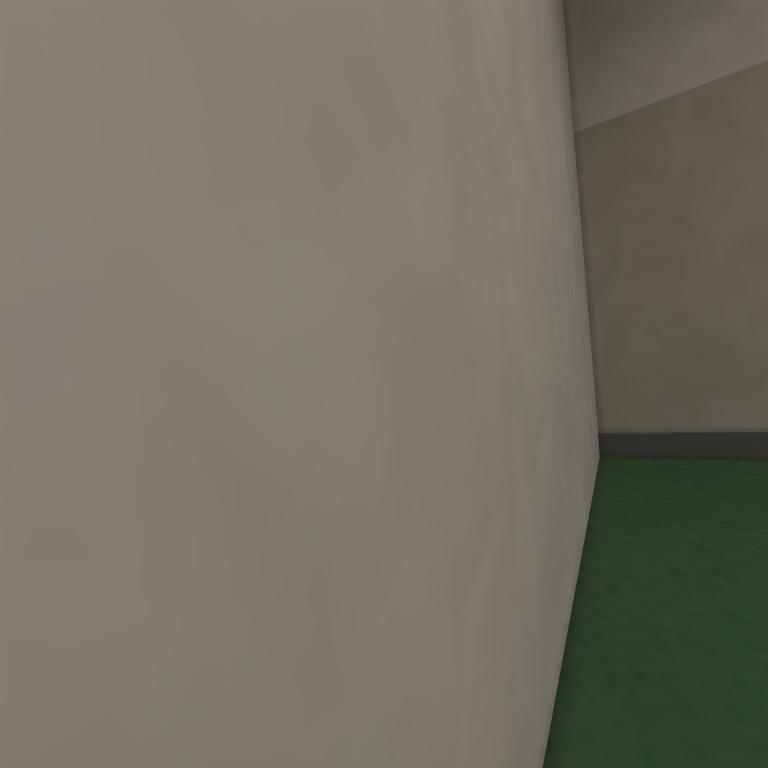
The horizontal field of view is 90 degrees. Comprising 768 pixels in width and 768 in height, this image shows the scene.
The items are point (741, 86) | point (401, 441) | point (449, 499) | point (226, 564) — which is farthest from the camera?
point (741, 86)

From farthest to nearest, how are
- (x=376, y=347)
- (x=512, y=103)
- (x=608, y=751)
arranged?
(x=512, y=103) > (x=608, y=751) > (x=376, y=347)

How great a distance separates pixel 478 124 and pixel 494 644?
77.3 cm

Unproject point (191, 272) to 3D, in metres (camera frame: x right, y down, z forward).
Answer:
(-0.088, -0.051, 0.174)

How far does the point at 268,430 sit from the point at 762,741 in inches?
43.14

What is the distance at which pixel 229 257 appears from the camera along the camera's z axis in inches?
7.56

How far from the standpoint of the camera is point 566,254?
177.8 centimetres

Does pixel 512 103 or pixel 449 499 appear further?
pixel 512 103

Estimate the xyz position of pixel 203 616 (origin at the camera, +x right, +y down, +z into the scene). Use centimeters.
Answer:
(-8.0, 10.3, 16.7)

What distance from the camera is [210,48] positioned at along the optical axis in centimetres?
19.1

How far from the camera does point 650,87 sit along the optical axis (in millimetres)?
2780

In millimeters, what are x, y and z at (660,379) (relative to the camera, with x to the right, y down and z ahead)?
(2057, -33, 2821)

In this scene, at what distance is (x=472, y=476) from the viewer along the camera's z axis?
18.66 inches

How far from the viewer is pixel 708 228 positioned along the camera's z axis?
264.4 cm

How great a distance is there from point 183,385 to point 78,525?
0.06 meters

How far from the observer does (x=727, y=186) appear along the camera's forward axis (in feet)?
8.48

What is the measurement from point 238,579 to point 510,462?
0.54 m

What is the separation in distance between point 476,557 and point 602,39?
13.418 ft

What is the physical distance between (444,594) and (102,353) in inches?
14.42

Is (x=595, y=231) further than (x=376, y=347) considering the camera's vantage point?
Yes

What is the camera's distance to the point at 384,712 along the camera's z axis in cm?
27.9

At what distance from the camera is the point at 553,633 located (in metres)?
0.85

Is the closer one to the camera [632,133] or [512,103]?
[512,103]
